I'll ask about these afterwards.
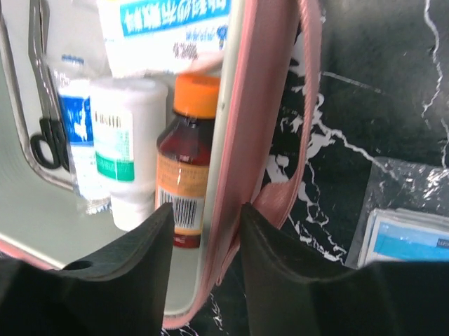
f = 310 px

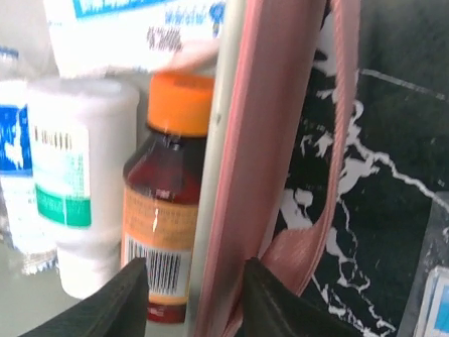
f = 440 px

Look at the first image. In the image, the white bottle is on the left.
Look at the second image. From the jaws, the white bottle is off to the left as seen in the photo.
